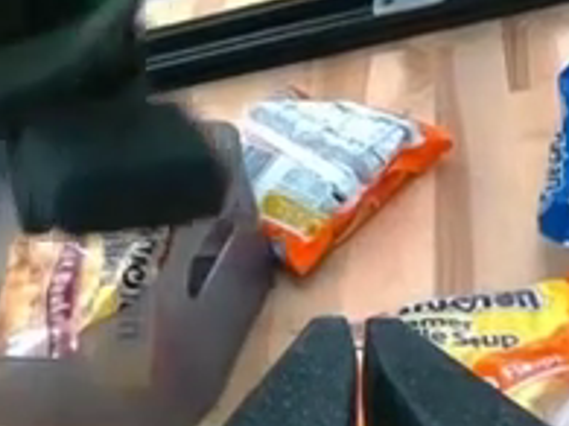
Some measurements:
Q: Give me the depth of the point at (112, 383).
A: The depth is 0.398 m.
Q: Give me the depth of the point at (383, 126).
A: The depth is 0.512 m.
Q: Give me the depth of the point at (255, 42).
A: The depth is 0.678 m.
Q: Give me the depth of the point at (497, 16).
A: The depth is 0.629 m.
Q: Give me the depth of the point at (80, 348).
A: The depth is 0.407 m.
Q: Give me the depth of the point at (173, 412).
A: The depth is 0.406 m.
